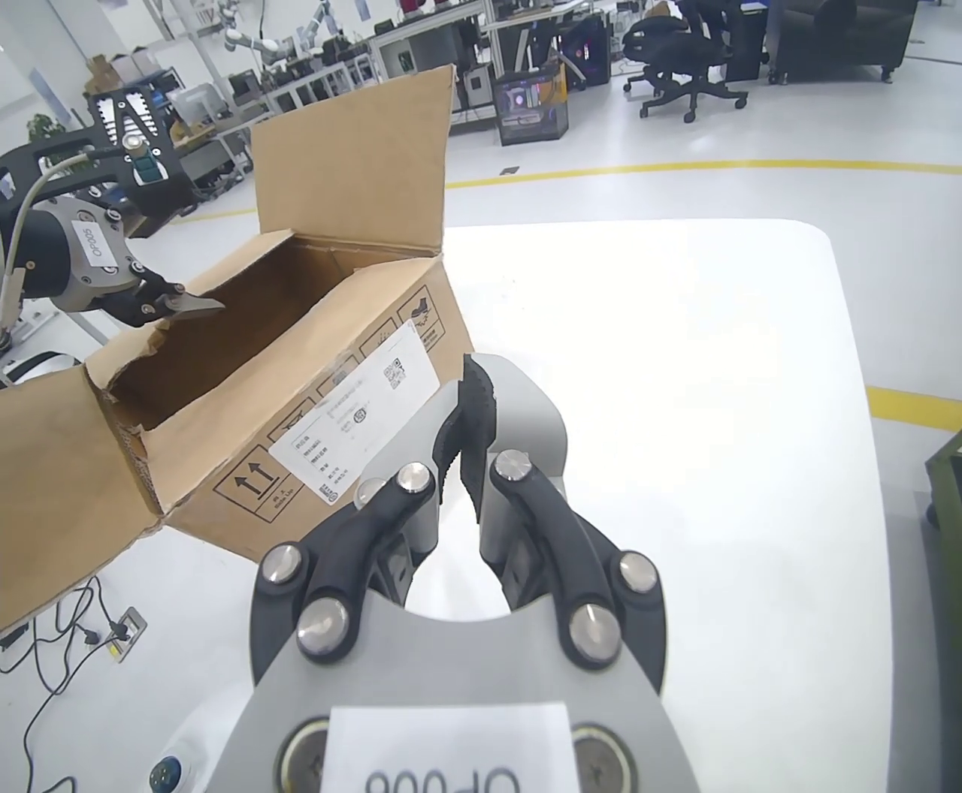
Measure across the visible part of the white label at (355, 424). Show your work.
Physical size ~ 12.8 cm
Edge pixels: (298, 478), (428, 357)
Size in pixels = sqrt((428 - 298)**2 + (478 - 357)**2) = 178 px
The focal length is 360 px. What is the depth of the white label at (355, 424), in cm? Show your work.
Depth = focal length * physical size / size in pixels = 360 * 12.8 / 178 = 25.9 cm
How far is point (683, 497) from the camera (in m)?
0.262
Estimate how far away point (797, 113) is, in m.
1.803
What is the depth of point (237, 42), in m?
3.389
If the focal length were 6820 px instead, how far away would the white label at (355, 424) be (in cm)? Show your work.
Depth = focal length * physical size / size in pixels = 6820 * 12.8 / 178 = 490.4 cm
